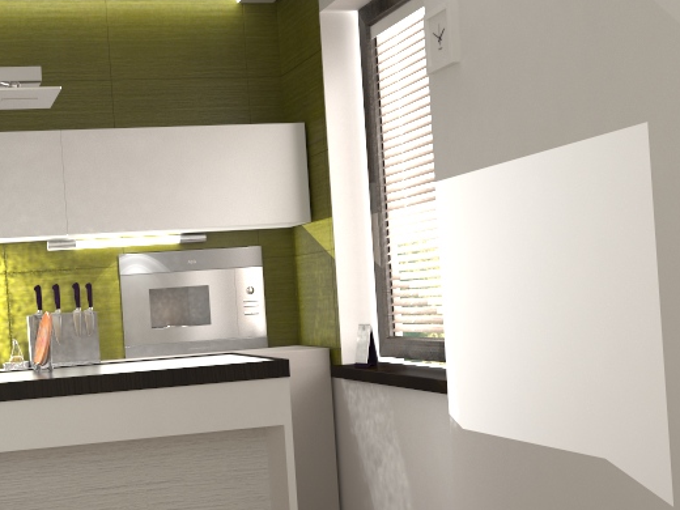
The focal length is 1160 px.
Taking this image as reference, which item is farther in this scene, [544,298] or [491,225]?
[491,225]

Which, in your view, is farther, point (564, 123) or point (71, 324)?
point (71, 324)

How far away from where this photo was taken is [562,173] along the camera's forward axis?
2963 mm

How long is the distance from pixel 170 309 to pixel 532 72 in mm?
2533

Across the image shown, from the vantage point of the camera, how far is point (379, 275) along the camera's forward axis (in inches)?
190

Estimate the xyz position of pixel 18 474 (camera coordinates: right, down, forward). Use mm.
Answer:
(-959, 654, 3367)

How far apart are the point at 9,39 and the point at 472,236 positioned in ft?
8.37

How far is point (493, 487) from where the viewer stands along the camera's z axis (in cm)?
338

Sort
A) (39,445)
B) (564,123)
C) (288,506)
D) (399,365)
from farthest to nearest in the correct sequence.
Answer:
1. (399,365)
2. (288,506)
3. (39,445)
4. (564,123)

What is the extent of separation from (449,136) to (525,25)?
525 millimetres

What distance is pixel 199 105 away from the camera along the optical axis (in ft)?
17.3

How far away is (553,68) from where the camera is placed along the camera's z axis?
2.98 metres

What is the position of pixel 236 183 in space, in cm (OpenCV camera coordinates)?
(-45, -30, 497)

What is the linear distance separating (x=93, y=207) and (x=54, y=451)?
157 cm

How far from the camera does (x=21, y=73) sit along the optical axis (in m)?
3.51

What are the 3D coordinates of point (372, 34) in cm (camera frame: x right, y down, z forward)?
(12, -89, 483)

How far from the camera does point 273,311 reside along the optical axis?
534 centimetres

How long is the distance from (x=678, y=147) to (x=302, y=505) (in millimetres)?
2788

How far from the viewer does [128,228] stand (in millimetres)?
4798

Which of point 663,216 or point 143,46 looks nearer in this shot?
point 663,216

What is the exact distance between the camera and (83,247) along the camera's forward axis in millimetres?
5027

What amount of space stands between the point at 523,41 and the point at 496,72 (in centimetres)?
16

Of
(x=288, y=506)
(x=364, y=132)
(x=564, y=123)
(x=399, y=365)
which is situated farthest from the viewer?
(x=364, y=132)
